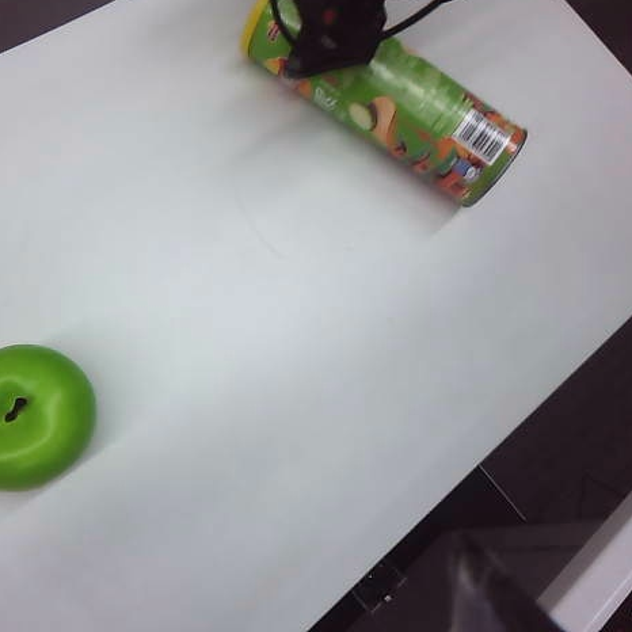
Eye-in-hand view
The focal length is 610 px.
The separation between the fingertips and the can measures thirty-nine centimetres.
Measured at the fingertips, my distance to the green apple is twenty-six centimetres.
